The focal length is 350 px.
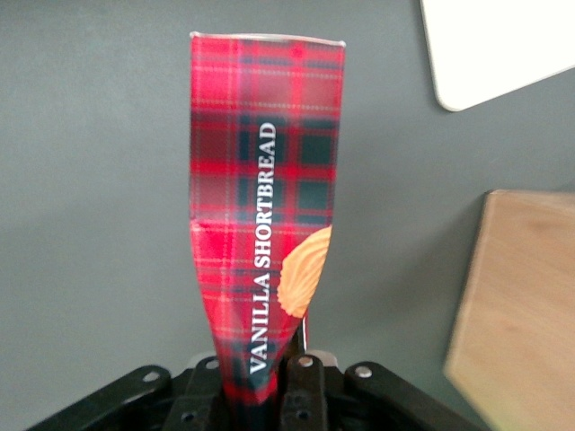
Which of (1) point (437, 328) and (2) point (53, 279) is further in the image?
(1) point (437, 328)

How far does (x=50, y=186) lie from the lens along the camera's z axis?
0.42 m

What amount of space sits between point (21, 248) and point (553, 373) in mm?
689

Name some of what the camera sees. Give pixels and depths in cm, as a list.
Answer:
- tray (494, 45): 47.9 cm

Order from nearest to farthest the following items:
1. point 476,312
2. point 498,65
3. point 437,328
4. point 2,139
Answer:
point 2,139 → point 498,65 → point 476,312 → point 437,328

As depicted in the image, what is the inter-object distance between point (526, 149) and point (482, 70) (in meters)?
0.15

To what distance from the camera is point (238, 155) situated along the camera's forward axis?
9.3cm

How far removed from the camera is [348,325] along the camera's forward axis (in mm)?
579

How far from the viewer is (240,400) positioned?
0.10 meters

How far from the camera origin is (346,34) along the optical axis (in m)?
0.44

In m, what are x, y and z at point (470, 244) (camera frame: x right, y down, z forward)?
(0.301, 0.041, 0.578)

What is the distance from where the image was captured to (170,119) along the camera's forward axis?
1.401ft

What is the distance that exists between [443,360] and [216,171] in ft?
2.26

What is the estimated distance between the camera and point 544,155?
55.5 cm

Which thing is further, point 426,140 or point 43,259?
point 426,140

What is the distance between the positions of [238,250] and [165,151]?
15.02 inches

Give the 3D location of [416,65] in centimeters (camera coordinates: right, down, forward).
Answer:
(17.1, -21.0, 46.9)

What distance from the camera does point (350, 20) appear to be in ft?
1.43
